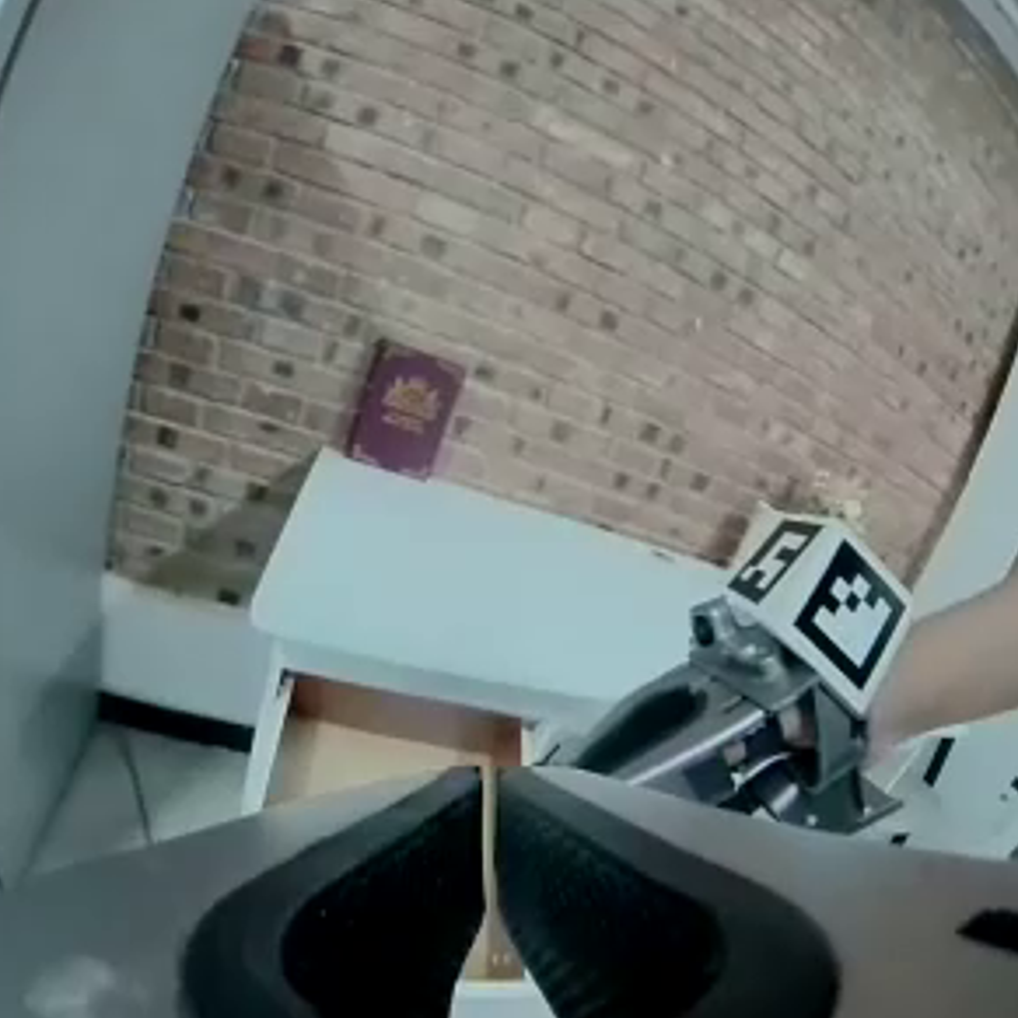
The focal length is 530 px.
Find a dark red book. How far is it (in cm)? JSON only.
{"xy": [407, 400], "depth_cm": 89.8}
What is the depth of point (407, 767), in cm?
61.3
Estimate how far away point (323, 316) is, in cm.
86.2
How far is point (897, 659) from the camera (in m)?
0.236
